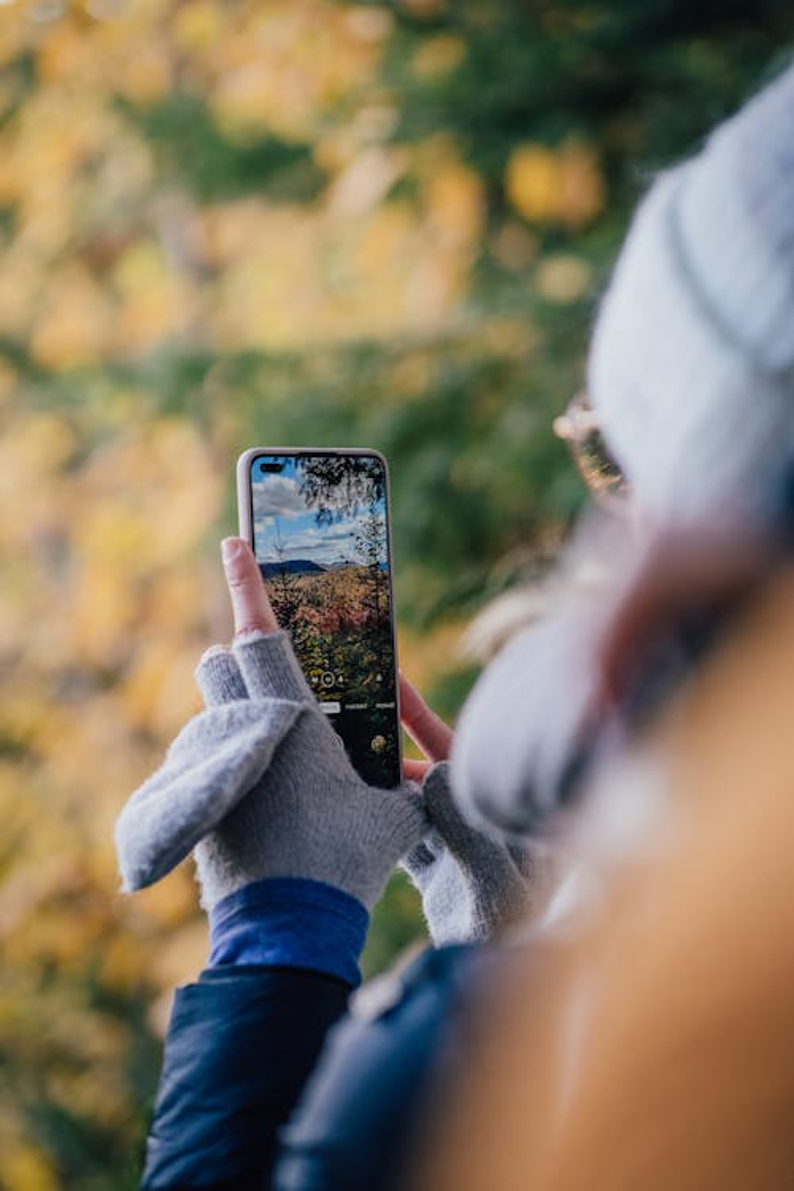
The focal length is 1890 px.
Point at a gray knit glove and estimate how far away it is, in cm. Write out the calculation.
Location: (262, 788)
Endpoints: (164, 763), (421, 836)
Span in the image = sqrt((421 - 164)^2 + (836 - 763)^2) = 267 px
True span ≈ 10.8 cm
Distance = focal length * true span / span in the image = 1890 * 10.8 / 267 = 76.4 cm
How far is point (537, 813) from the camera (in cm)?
62.2
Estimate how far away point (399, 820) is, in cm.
79.8
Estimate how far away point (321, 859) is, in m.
0.76
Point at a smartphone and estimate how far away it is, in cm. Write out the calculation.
Location: (332, 586)
Endpoints: (294, 450), (386, 783)
Span in the image = sqrt((386 - 294)^2 + (783 - 450)^2) = 345 px
True span ≈ 15.7 cm
Distance = focal length * true span / span in the image = 1890 * 15.7 / 345 = 86.0 cm
